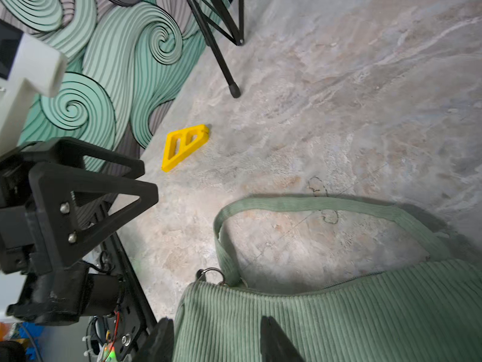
How far to the left or right of where the gripper is pointing is the bag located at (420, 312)? No need to be exact. Say it as you would aloud. Answer: One hundred thirty-eight millimetres right
What forward advance puts the fingertips level with the bag? No need to be exact. Say it as you would aloud. Answer: Twenty-three millimetres
